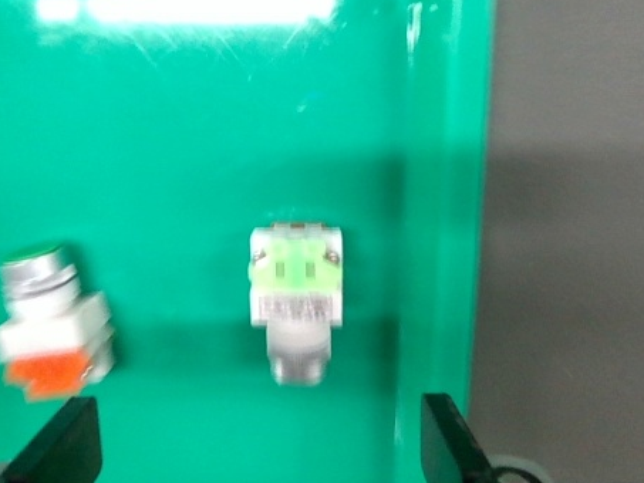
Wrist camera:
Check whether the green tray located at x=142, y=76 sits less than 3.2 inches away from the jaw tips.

no

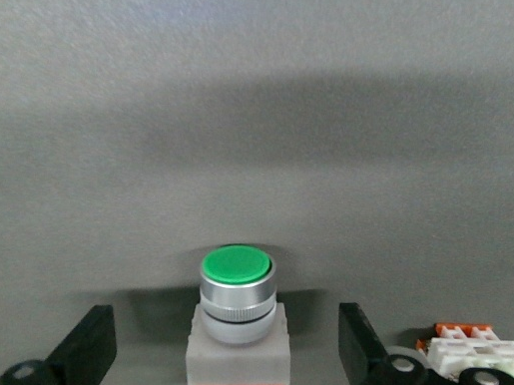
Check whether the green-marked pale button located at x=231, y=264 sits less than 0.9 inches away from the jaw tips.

no

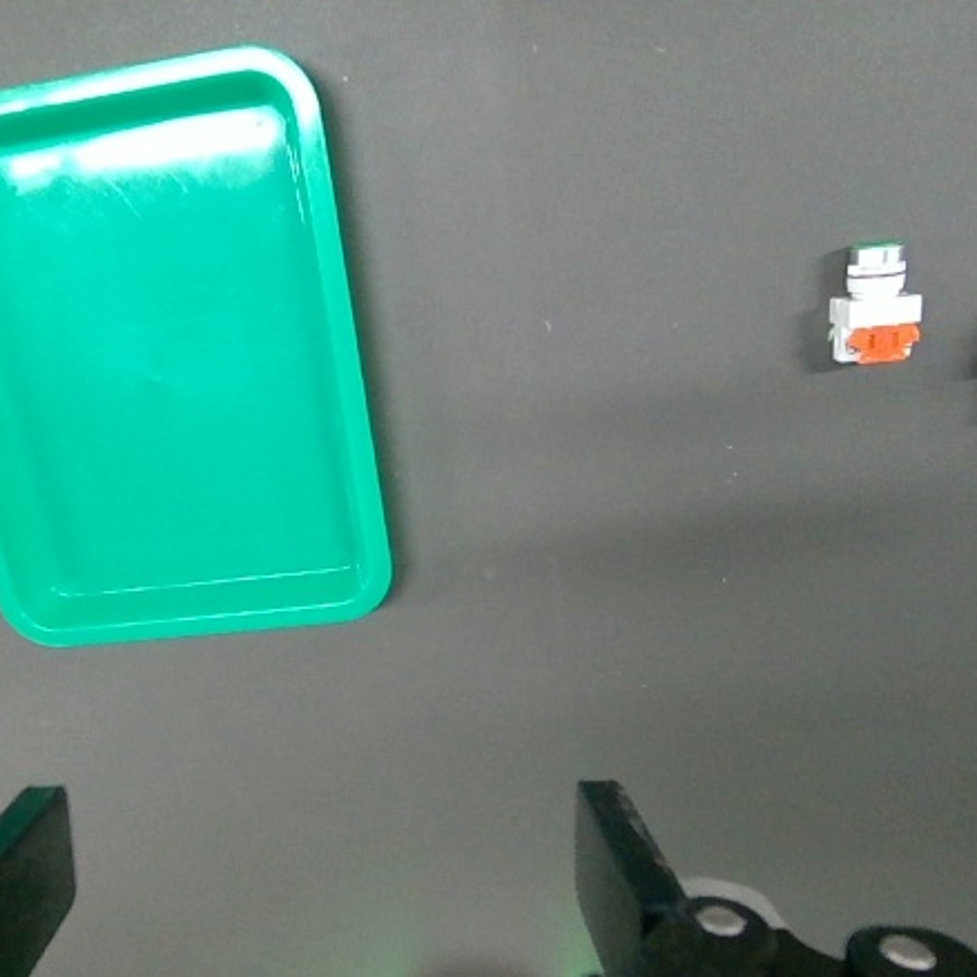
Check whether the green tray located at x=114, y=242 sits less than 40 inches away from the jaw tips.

yes

